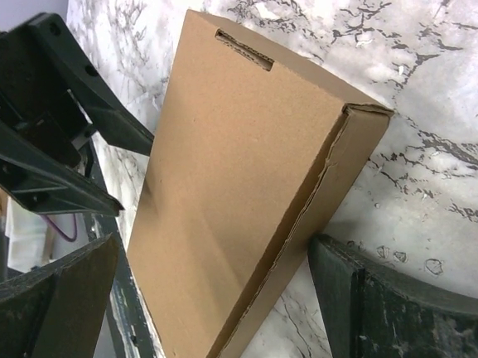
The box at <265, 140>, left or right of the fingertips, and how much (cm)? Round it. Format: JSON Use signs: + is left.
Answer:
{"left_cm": -2}
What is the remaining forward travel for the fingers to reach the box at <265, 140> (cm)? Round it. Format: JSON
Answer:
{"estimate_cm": 2}
